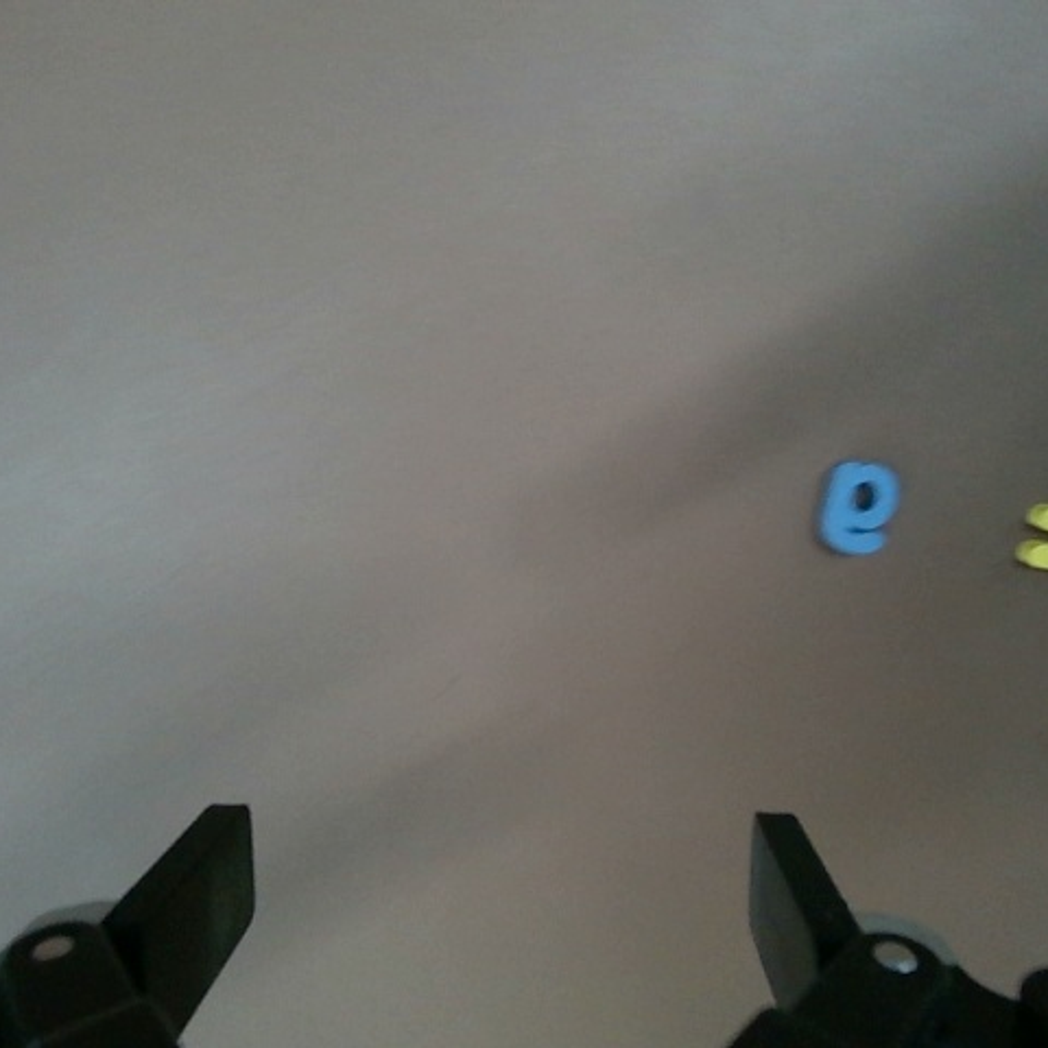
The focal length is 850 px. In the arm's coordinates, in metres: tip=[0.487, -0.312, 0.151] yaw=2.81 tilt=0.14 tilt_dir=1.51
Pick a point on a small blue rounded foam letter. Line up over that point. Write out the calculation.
Small blue rounded foam letter: pixel (863, 490)
Where the gripper would land: (513, 607)
Offset right in the image ≈ 0.130 m
Offset up in the image ≈ 0.041 m
Image right, in the arm's axes = (cos(yaw), sin(yaw)) = (cos(2.81), sin(2.81)) = (-0.946, 0.326)
Image up, in the arm's axes = (-sin(yaw), cos(yaw)) = (-0.326, -0.946)
Move = offset right × image right + offset up × image up = 0.130 × (-0.946, 0.326) + 0.041 × (-0.326, -0.946) = (-0.136, 0.004) m
Goal = tip + move = (0.487, -0.312) + (-0.136, 0.004) = (0.351, -0.308) m
Distance to move = √((-0.136)² + 0.004²) = 0.136 m
Lined up before the move (within 0.02 m)? 0.136 ≥ 0.02, so no
